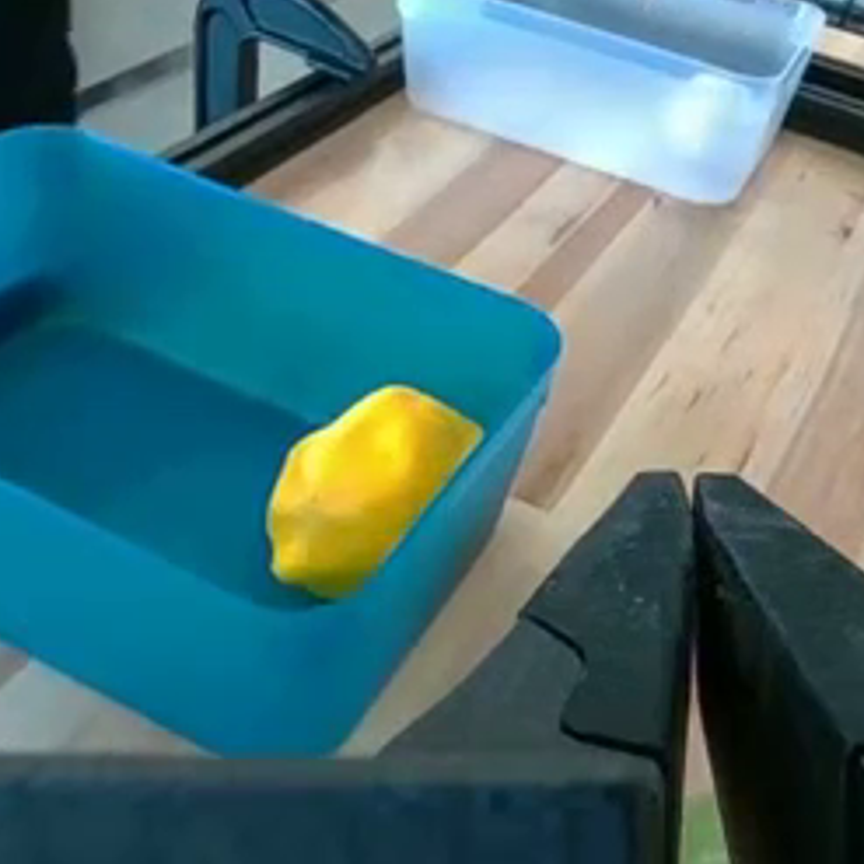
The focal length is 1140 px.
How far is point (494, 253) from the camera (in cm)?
45.3
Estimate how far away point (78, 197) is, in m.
0.351
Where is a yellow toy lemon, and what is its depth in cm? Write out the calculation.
Location: (372, 463)
Edge pixels: (279, 580), (424, 395)
Apparent size = √((424 − 279)² + (580 − 395)²) = 235 px
Real size ≈ 5.8 cm
Depth = focal length × real size / apparent size = 1140 × 5.8 / 235 = 28.1 cm
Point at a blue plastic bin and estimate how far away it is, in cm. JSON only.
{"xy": [22, 358], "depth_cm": 35.2}
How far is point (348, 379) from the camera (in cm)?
34.4
